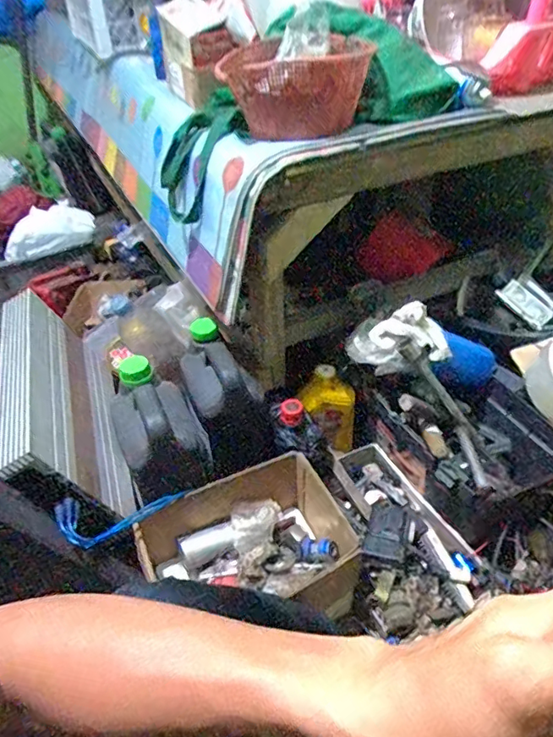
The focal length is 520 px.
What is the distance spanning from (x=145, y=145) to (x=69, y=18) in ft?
2.072

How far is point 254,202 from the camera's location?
683mm

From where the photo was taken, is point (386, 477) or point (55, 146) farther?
point (55, 146)

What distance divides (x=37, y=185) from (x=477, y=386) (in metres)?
1.892

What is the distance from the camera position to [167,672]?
0.889 ft

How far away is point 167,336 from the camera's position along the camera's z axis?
1.000 metres

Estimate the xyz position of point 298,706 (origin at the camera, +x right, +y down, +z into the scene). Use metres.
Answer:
(0.010, 0.160, 0.244)

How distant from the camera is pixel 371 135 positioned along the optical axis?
0.715m

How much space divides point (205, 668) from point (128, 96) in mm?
1134

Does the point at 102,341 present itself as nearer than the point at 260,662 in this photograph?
No

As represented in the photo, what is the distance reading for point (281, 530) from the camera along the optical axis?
2.821 feet

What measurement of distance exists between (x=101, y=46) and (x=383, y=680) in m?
1.256

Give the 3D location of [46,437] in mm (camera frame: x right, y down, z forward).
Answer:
(-324, 98, 729)

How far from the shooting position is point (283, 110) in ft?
2.325

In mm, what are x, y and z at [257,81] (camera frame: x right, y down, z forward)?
(-26, -390, 723)

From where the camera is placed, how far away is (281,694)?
24.9 centimetres

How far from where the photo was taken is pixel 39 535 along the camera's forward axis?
667 millimetres

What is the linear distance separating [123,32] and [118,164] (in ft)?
0.883

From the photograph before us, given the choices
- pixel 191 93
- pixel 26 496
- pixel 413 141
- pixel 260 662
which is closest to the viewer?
pixel 260 662

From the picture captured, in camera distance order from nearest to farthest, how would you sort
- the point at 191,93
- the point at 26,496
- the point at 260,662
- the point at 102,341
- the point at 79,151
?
the point at 260,662 → the point at 26,496 → the point at 191,93 → the point at 102,341 → the point at 79,151

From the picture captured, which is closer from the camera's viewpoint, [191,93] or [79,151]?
[191,93]

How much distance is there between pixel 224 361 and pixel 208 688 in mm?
618

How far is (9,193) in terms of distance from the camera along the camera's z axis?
182.8cm
